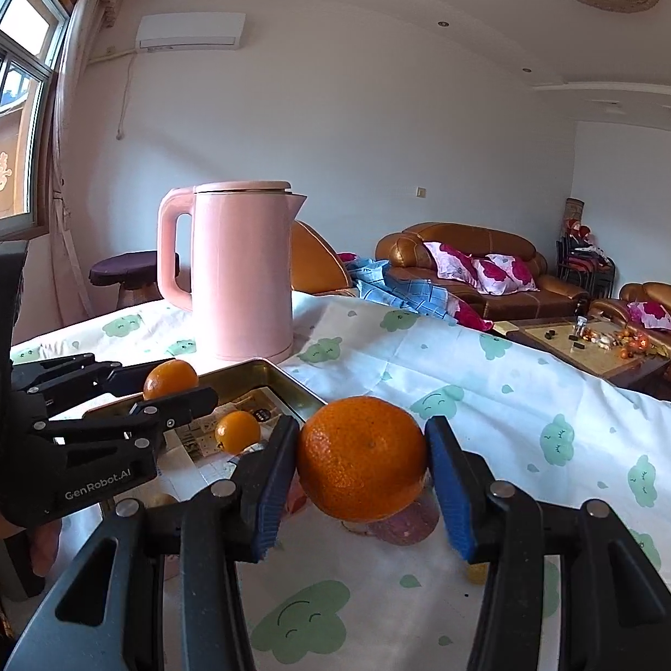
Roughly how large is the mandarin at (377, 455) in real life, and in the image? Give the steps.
Actual size ≈ 4.4 cm
Edges: (298, 475), (426, 443)
Size in pixels = √((426 - 298)² + (475 - 443)²) = 132 px
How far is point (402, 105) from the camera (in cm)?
237.7
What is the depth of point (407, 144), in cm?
254.5
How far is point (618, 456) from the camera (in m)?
0.271
